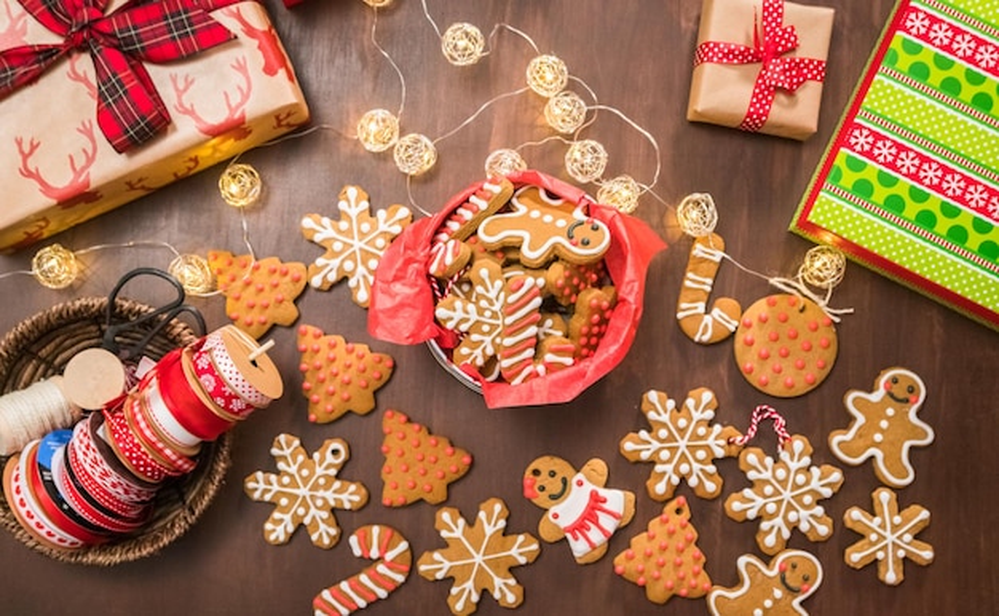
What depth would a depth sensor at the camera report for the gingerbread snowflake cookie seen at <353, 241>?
1083 mm.
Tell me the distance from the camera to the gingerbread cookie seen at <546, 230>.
1004 mm.
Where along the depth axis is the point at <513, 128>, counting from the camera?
1098 mm.
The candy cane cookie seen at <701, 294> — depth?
1086 mm.
